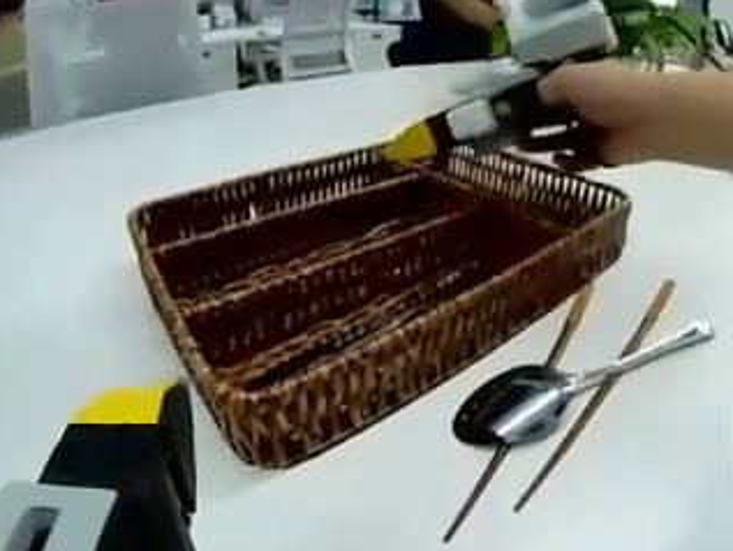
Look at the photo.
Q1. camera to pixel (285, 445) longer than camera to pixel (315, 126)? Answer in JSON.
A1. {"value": false}

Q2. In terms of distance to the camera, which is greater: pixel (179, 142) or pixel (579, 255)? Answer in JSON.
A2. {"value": "pixel (179, 142)"}

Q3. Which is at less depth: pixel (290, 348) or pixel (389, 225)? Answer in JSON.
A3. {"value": "pixel (290, 348)"}

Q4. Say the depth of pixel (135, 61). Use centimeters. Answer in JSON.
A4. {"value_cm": 95.9}

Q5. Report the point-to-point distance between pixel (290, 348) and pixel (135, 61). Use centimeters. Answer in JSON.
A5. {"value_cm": 96.9}

